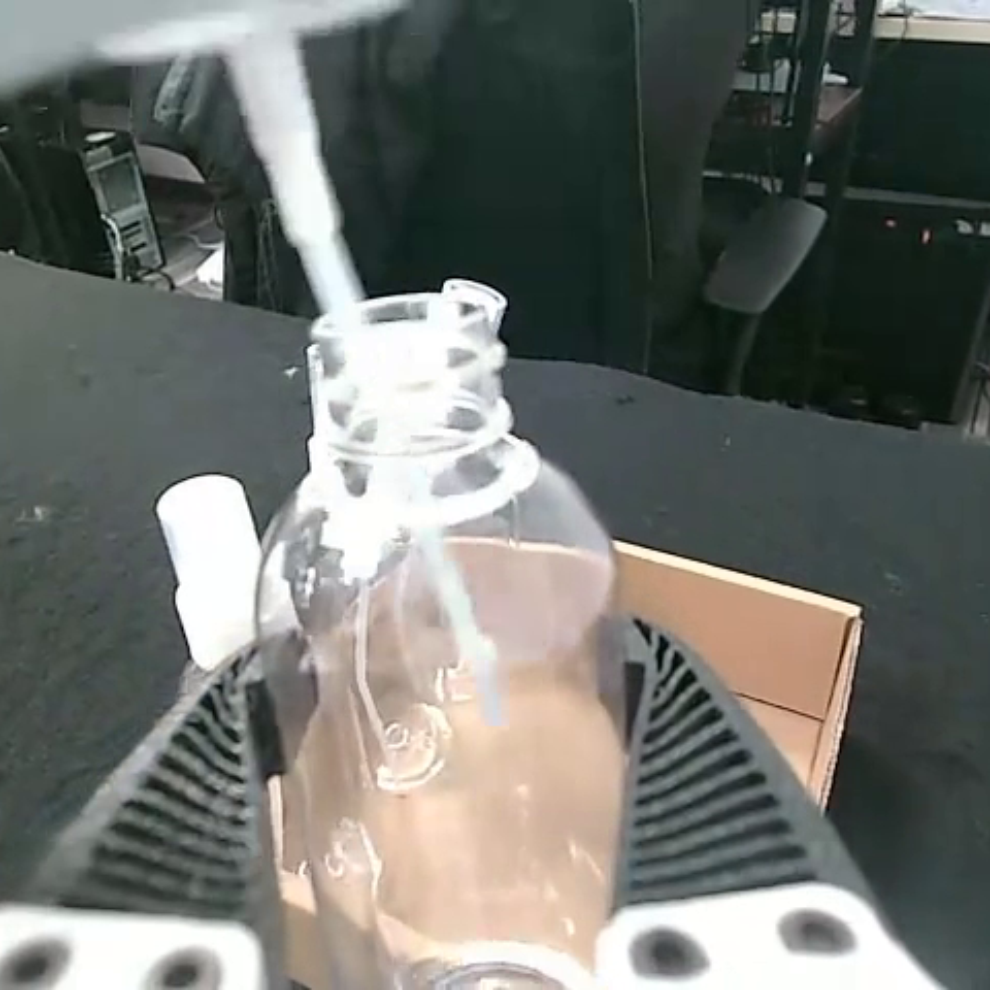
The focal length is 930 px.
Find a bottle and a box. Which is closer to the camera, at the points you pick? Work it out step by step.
Bottle: pixel (442, 562), depth: about 10.7 cm
Box: pixel (778, 640), depth: about 29.8 cm
Comparison: 10.7 < 29.8
Answer: bottle
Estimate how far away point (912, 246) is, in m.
1.288
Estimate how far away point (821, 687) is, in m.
0.298
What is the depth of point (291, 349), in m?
0.525
